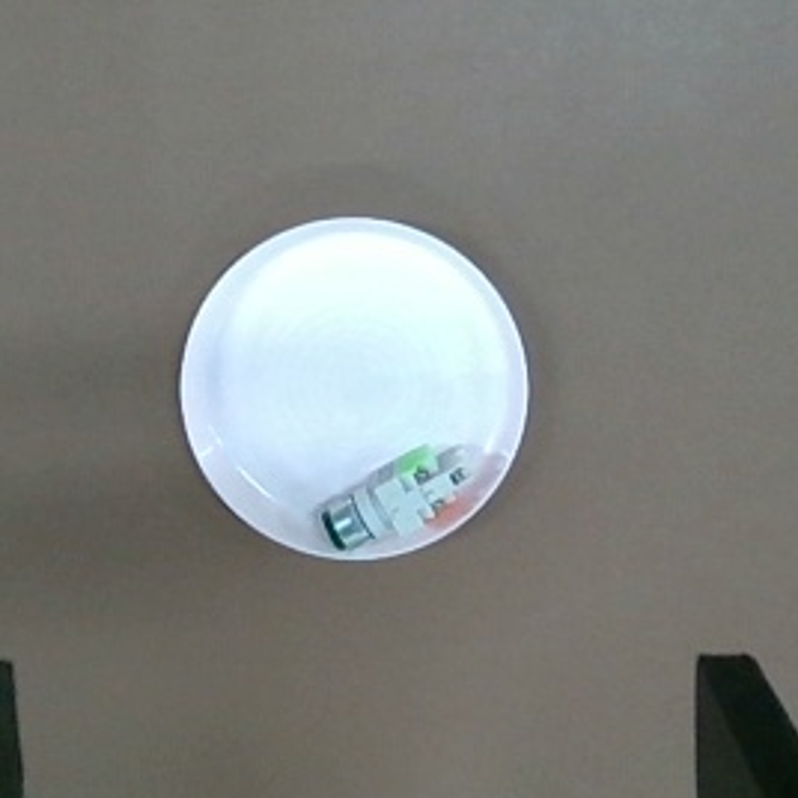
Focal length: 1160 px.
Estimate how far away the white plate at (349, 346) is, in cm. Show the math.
True size ≈ 18.4 cm
Edge pixels: (183, 388), (528, 388)
Size in pixels = 528 − 183 = 345 px
Depth = focal length × true size / size in pixels = 1160 × 18.4 / 345 = 61.9 cm
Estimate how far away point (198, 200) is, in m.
0.62
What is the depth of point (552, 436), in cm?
63.0
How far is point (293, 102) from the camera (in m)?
0.61
